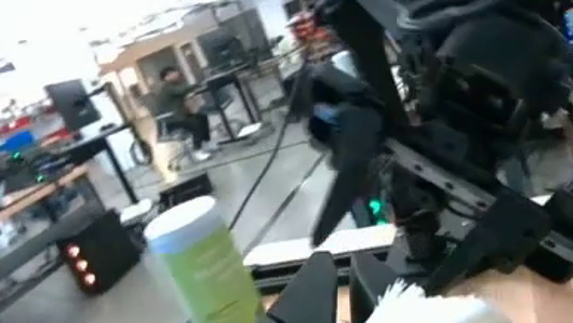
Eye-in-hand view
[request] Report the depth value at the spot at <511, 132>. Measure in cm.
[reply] 28.6 cm
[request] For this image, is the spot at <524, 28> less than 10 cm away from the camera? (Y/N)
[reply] N
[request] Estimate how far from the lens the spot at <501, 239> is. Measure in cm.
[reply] 26.2 cm
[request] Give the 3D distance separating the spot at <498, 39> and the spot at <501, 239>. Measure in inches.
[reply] 4.6 in
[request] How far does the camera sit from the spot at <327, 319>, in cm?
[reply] 7.0 cm
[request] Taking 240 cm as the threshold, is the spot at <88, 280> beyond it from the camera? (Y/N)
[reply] Y
